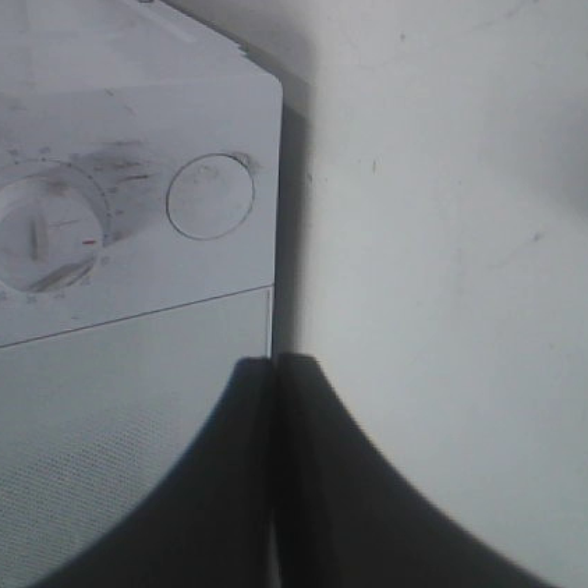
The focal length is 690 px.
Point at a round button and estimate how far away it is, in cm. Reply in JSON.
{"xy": [211, 191], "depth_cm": 26.2}
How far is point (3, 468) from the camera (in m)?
0.276
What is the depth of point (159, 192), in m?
0.253
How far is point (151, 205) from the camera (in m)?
0.254
